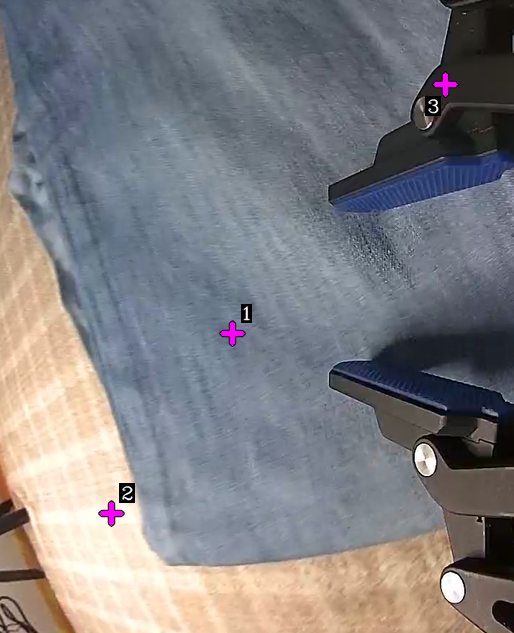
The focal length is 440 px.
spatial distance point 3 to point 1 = 102 millimetres
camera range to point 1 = 147 millimetres
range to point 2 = 245 millimetres
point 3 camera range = 68 millimetres
